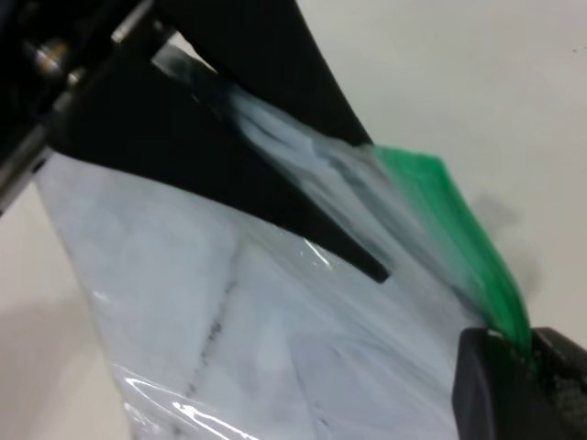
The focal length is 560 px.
The spot at pixel column 139, row 373 is at a depth of 13.9 in.
Measured from the camera, the closer of the spot at pixel column 543, row 346 and the spot at pixel column 33, row 200 is the spot at pixel column 543, row 346.
Seen from the camera, the spot at pixel column 448, row 65 lies at a depth of 14.2 in.
